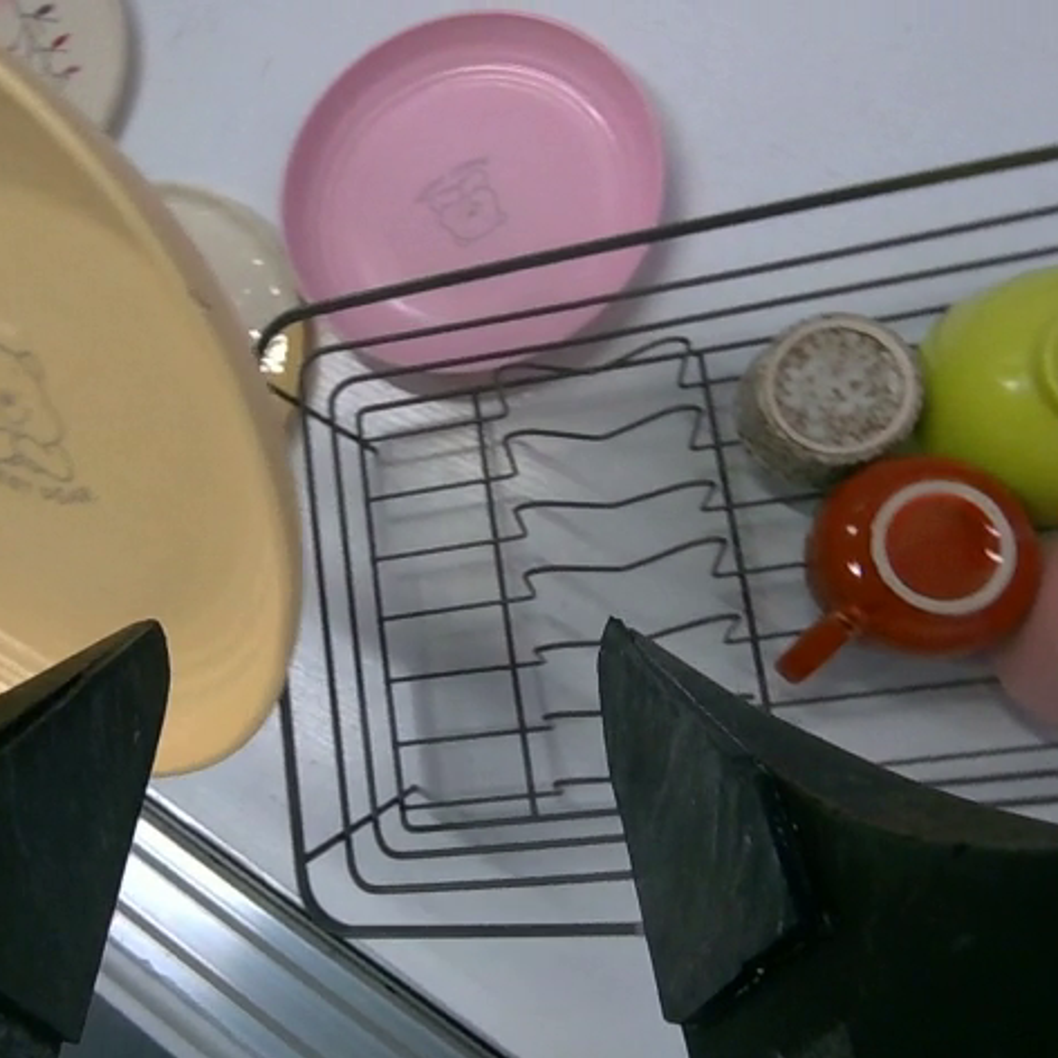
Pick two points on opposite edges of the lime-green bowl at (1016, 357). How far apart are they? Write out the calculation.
Physical size ~ 8.7 cm
Edge pixels: (1014, 279), (1014, 489)
Size in pixels = 489 - 279 = 210 px
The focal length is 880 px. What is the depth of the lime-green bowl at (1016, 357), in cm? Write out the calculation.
Distance from the camera = focal length * physical size / size in pixels = 880 * 8.7 / 210 = 36.5 cm
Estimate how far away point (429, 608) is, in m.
0.448
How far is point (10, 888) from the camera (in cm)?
9.1
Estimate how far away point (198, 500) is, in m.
0.192
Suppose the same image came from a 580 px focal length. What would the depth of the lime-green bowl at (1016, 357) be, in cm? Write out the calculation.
Distance from the camera = focal length * physical size / size in pixels = 580 * 8.7 / 210 = 24.0 cm
